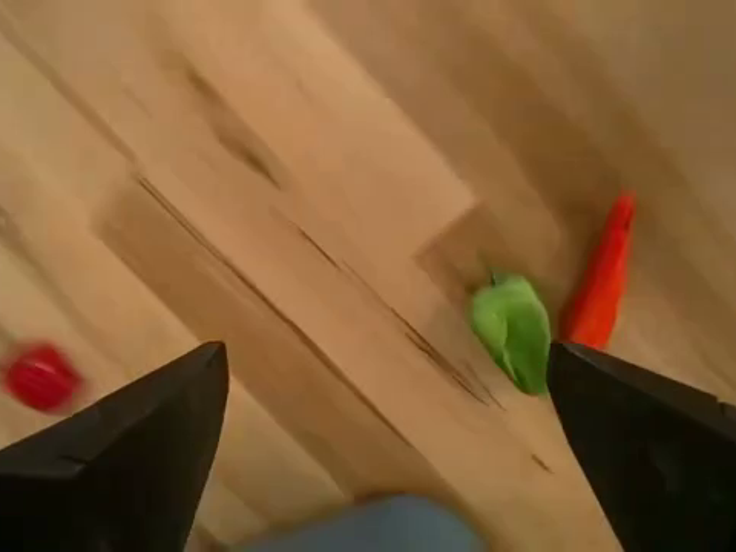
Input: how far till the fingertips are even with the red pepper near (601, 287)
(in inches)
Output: Depth-wise, along the approach, the red pepper near (601, 287) lies in front of the fingers by 2.1 in.
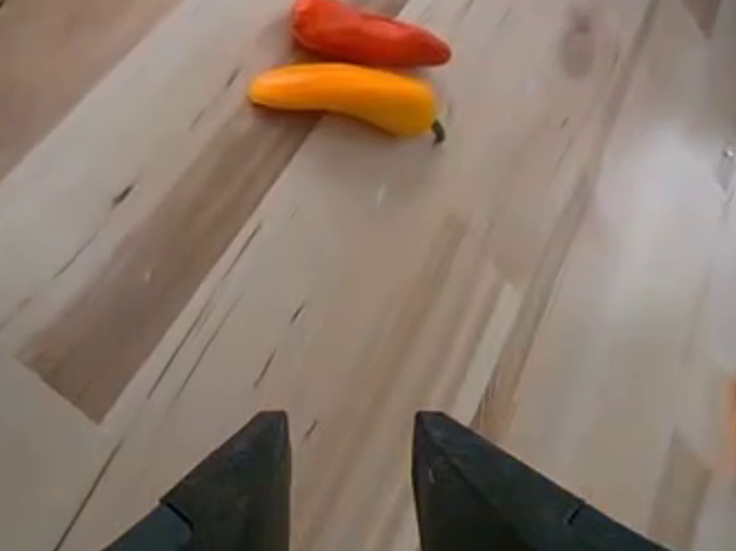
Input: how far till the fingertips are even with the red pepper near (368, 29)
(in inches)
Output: Depth-wise, along the approach, the red pepper near (368, 29) lies in front of the fingers by 4.3 in.
